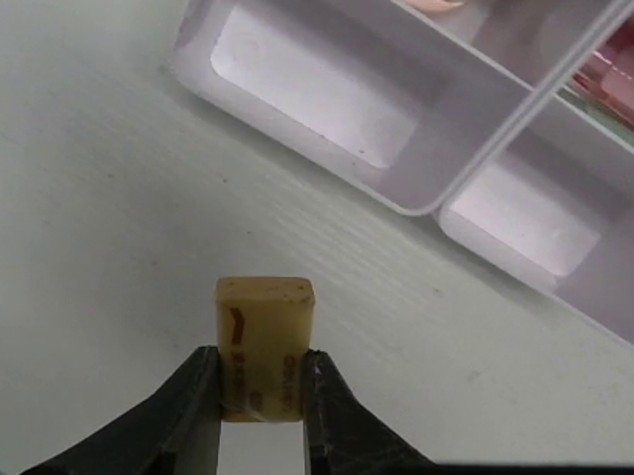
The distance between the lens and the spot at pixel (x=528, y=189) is 26.7 cm.
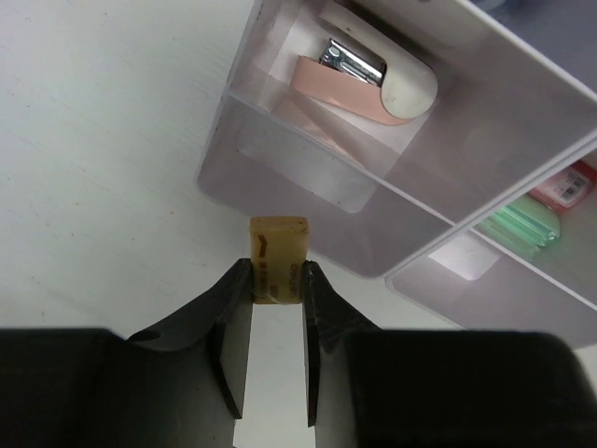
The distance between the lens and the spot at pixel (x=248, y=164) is 20.9 cm.
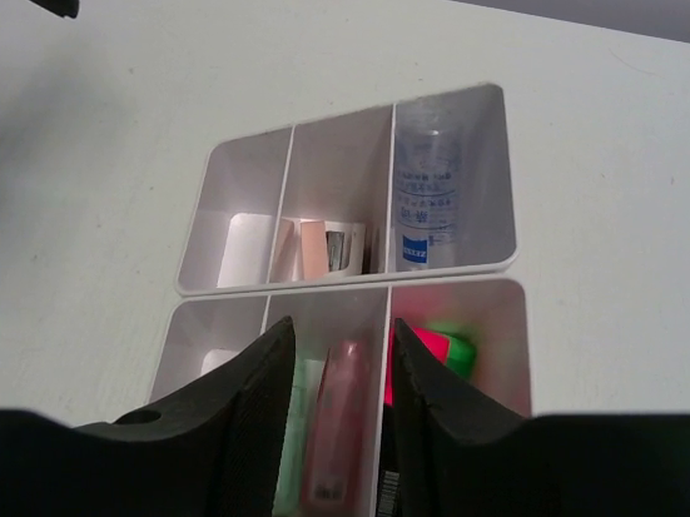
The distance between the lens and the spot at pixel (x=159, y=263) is 32.1 cm.
